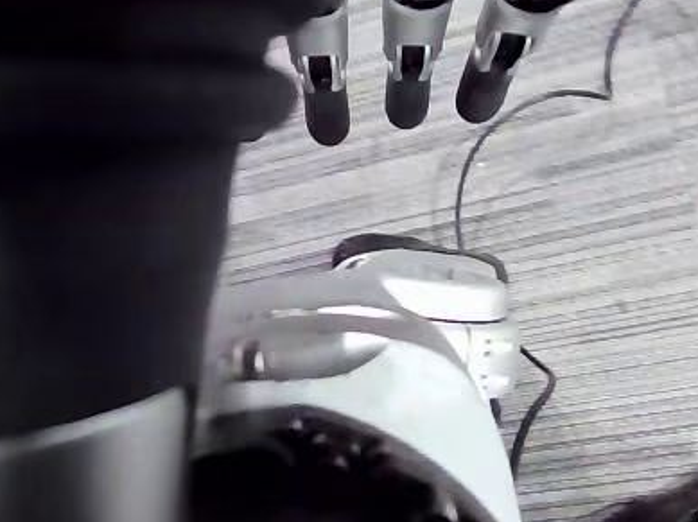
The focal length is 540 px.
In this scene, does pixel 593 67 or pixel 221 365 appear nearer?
pixel 221 365

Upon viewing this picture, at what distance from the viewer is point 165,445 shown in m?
0.074

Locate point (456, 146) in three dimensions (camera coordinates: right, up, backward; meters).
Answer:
(0.126, 0.137, -0.634)

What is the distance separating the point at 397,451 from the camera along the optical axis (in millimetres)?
140

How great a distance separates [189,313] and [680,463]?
2.136ft

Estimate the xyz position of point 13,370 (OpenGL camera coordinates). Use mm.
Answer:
(-33, -11, -54)

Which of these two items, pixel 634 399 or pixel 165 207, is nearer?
pixel 165 207

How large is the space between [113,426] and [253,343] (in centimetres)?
13.9

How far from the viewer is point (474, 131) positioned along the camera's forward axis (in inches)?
24.82

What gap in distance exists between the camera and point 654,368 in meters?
0.583

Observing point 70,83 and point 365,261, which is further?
point 365,261

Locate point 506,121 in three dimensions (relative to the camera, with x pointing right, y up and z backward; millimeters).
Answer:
(183, 164, -623)

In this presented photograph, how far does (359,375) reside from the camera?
0.646 feet

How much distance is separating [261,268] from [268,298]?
17.17 inches

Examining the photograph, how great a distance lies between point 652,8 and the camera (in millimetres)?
590

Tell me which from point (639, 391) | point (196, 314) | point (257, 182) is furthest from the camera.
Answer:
point (257, 182)

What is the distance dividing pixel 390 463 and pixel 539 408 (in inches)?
20.14

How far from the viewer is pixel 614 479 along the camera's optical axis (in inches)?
23.00

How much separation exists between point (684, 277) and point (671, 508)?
0.229 m

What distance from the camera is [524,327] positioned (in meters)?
0.606

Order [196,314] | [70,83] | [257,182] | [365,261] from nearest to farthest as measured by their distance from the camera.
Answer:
[70,83], [196,314], [365,261], [257,182]

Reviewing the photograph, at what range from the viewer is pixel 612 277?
59.5 cm

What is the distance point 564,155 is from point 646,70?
4.97 inches
